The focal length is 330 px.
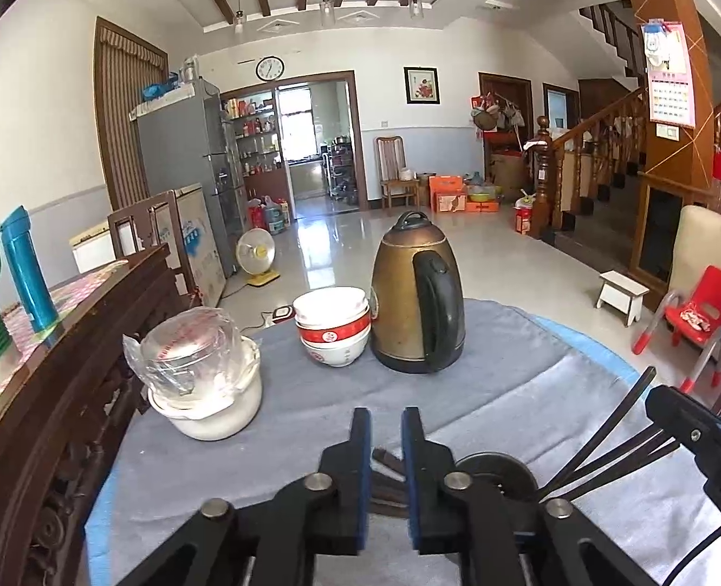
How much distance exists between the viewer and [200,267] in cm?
202.6

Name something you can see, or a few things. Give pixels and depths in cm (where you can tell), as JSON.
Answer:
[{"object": "holder", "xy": [494, 467], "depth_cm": 23.8}, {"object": "brass kettle", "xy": [417, 307], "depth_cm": 46.1}, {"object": "wrapped glass", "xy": [203, 394]}, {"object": "dark wooden sideboard", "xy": [58, 394]}]

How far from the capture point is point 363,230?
3644 millimetres

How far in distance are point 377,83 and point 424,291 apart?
14.672 feet

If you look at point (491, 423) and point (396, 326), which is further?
point (396, 326)

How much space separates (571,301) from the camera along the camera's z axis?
1791 mm

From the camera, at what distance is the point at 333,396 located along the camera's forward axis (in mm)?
476

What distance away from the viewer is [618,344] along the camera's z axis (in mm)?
1336

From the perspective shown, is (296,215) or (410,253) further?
(296,215)

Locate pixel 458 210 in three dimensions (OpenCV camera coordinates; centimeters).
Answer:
(123.6, -108.1, 408.0)

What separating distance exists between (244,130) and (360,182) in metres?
1.780

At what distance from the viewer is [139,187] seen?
2.210m

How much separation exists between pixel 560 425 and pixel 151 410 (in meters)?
0.653

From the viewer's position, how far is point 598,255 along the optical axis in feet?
6.956

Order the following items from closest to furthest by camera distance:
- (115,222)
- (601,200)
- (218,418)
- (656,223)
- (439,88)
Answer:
(218,418) < (115,222) < (656,223) < (601,200) < (439,88)

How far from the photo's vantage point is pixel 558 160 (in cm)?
247.9

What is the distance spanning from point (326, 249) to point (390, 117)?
91.18 inches

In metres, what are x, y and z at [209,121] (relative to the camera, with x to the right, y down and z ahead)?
(-1.309, -1.520, 2.398)
